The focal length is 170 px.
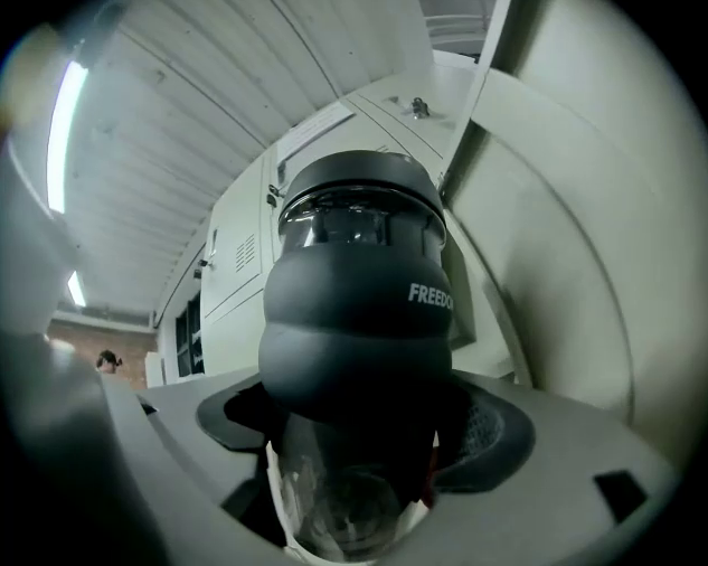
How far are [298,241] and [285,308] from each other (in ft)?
0.115

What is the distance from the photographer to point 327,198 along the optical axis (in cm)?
7.7

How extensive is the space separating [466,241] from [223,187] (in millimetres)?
2146

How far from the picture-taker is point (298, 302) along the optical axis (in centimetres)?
6.6

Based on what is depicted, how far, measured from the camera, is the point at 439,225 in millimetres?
88

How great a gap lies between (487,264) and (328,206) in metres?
0.156

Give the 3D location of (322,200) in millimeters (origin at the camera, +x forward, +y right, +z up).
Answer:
(78, -16, 41)

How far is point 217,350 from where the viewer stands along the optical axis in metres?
0.303

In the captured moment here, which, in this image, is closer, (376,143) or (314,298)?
(314,298)

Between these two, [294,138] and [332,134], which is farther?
[294,138]

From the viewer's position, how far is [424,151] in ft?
0.648

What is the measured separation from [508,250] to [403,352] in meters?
0.133

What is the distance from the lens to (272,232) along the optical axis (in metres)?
0.291

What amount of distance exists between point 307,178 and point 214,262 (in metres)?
0.477

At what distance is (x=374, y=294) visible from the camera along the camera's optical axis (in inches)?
2.46

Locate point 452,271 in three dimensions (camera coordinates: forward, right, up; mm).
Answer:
(293, 186, 22)

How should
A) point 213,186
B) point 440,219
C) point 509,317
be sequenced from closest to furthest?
point 440,219 < point 509,317 < point 213,186

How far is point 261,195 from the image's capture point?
35.3 cm

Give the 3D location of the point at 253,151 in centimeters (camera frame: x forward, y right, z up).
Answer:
(120.3, -93.7, 121.6)

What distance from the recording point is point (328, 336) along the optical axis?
6.2 cm

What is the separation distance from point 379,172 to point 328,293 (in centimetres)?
6.4

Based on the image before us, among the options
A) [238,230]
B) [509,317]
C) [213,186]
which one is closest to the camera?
[509,317]

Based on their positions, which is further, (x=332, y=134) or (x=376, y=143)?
(x=332, y=134)
